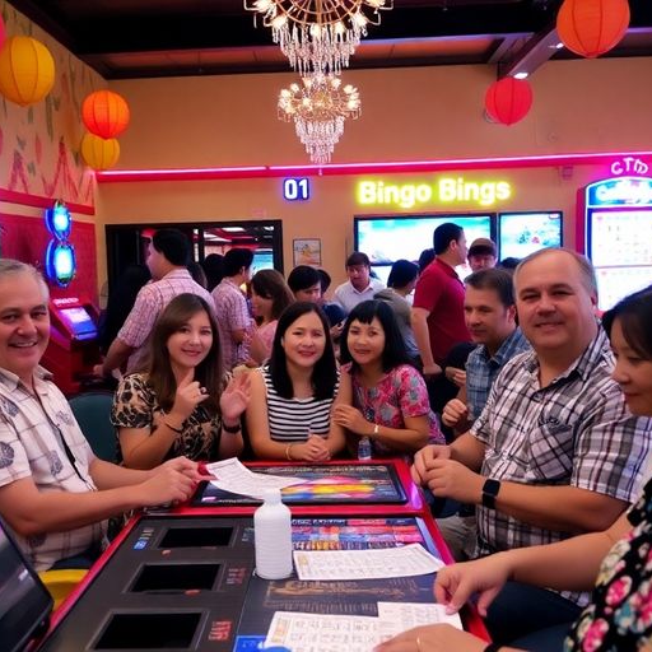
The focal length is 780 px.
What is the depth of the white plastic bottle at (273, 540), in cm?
159.2
